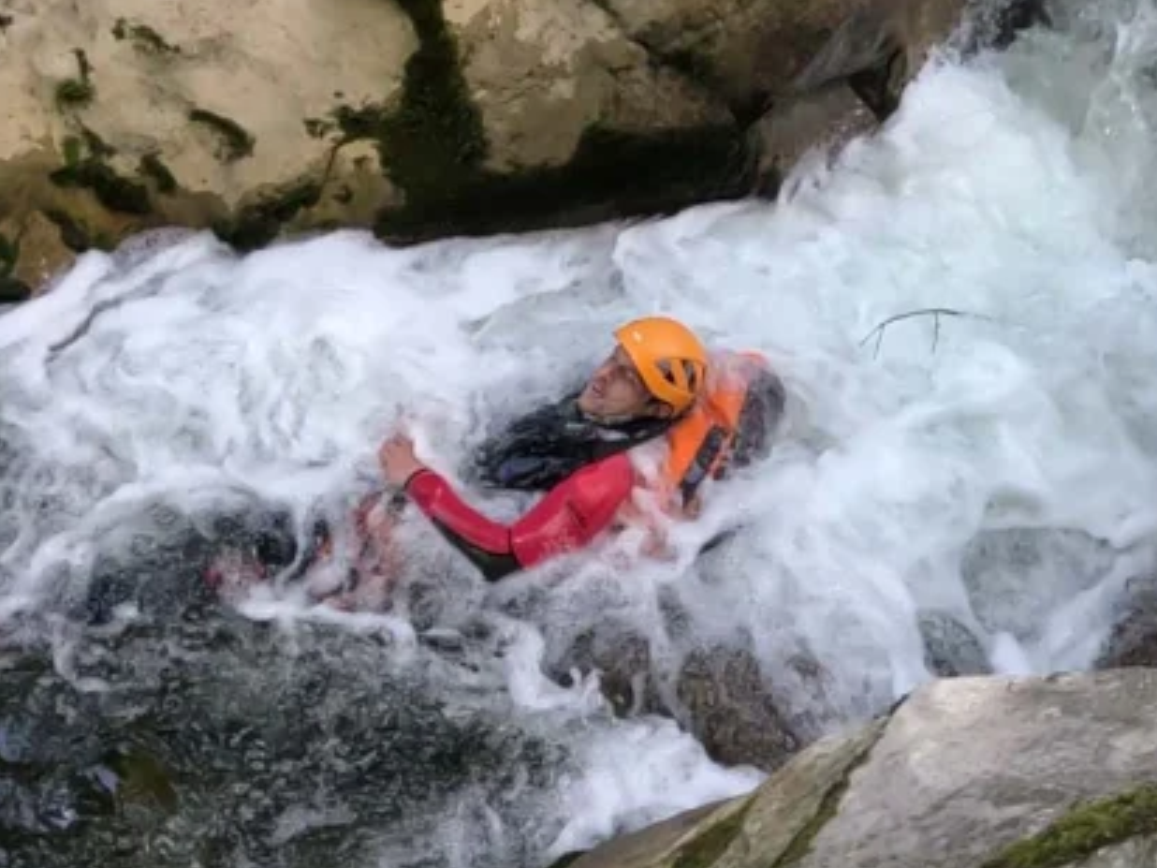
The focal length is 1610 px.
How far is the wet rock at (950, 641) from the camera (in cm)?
500.0
